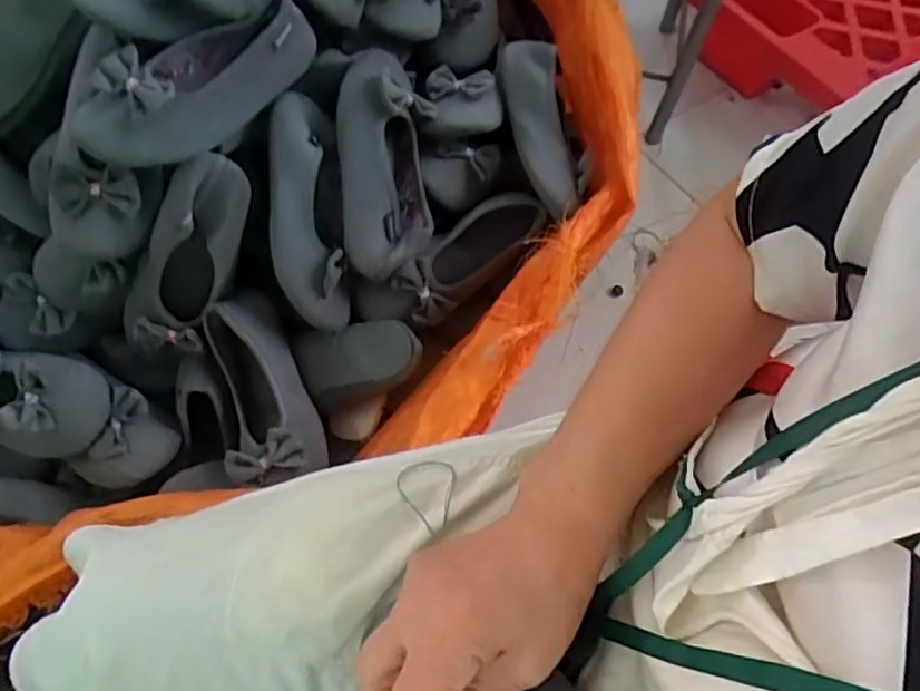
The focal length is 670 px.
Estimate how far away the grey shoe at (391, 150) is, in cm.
71.4
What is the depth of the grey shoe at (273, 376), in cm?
67.8
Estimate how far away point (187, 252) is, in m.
0.642
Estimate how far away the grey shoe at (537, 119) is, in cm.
74.8
